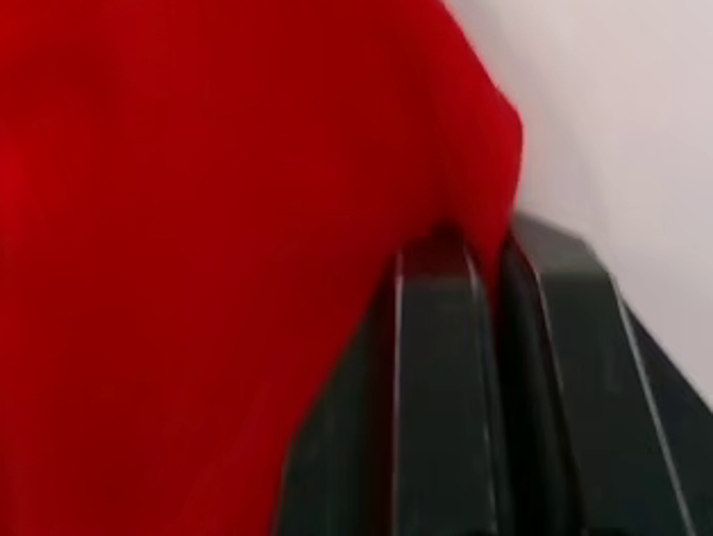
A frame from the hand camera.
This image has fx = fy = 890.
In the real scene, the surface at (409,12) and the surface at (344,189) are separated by 2.2 cm, point to point.
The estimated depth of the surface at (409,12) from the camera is 9.9 cm.
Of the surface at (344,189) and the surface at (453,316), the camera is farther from the surface at (344,189).
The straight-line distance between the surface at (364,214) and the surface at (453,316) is 2.8 cm.
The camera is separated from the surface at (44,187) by 10.6 cm.
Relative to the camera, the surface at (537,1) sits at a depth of 9.4 cm.
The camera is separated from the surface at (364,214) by 9.7 cm.
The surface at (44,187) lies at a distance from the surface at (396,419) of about 6.2 cm.
